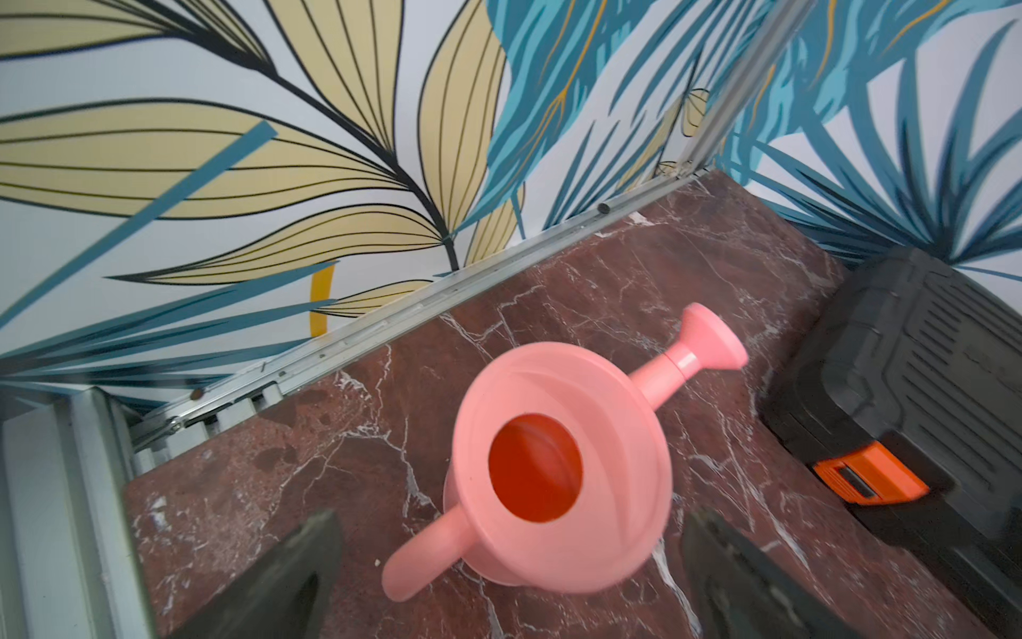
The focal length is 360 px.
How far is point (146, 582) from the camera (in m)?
0.19
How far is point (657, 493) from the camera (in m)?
0.15
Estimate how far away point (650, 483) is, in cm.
15.0
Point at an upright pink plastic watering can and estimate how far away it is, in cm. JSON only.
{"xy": [603, 386], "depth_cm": 16.8}
